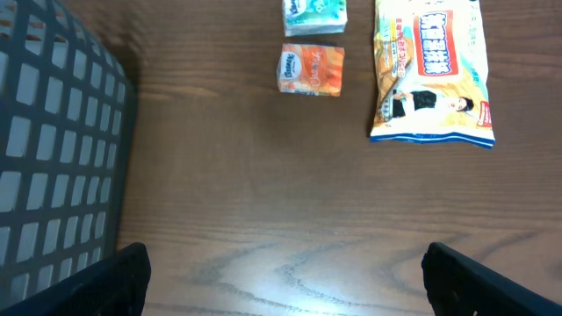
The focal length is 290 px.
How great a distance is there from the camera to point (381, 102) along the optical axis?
32.3cm

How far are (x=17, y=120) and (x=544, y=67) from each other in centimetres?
52.1

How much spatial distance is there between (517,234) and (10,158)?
47.1cm

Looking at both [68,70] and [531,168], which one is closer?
[68,70]

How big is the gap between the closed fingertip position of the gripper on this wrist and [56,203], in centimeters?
22.0

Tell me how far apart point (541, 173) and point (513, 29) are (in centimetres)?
17.9

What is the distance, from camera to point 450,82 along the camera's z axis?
303 mm

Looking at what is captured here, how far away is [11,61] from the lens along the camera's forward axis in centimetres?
17.8

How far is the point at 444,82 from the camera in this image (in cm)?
30.4

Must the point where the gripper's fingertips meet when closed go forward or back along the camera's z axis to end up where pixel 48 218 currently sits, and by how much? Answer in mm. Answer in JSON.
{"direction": "forward", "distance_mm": 122}

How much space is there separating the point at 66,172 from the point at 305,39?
0.954 ft

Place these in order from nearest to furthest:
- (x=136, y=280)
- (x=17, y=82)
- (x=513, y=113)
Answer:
(x=136, y=280) < (x=17, y=82) < (x=513, y=113)

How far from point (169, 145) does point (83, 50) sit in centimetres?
13.8

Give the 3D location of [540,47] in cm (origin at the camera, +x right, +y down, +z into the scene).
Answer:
(31.4, -13.5, 34.4)

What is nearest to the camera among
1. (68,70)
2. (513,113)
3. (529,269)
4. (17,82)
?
(17,82)

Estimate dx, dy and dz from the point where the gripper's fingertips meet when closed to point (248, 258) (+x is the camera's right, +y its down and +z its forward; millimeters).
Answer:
(-40, 83, 237)

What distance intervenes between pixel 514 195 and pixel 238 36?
383 millimetres

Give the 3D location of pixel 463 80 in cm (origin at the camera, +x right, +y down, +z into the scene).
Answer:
(19.3, -8.4, 30.3)

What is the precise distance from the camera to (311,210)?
13.21 inches

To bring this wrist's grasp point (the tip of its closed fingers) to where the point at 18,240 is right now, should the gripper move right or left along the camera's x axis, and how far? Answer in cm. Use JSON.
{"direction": "left", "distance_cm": 17.9}

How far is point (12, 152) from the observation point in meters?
0.182

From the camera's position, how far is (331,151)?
0.342 metres

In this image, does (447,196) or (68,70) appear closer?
(68,70)

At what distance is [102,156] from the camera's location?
0.281m

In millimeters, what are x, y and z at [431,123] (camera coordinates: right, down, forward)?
(161, -38, 307)

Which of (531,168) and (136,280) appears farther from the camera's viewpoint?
(531,168)

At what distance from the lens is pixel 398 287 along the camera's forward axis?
12.63 inches
